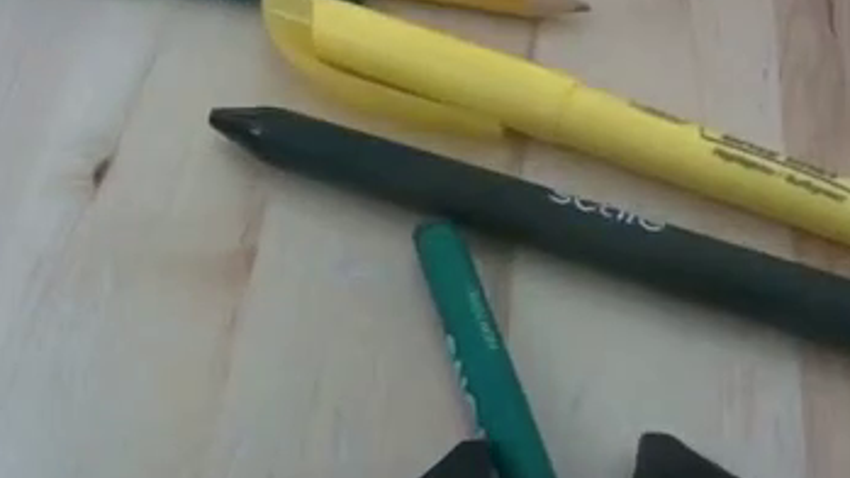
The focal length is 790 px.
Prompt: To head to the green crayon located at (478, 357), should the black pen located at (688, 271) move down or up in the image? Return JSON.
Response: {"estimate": "down"}

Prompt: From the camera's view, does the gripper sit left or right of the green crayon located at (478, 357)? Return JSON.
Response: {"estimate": "right"}

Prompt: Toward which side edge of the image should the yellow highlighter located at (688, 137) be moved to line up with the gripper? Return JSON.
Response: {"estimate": "left"}

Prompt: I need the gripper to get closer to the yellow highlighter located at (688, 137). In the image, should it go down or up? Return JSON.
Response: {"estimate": "up"}

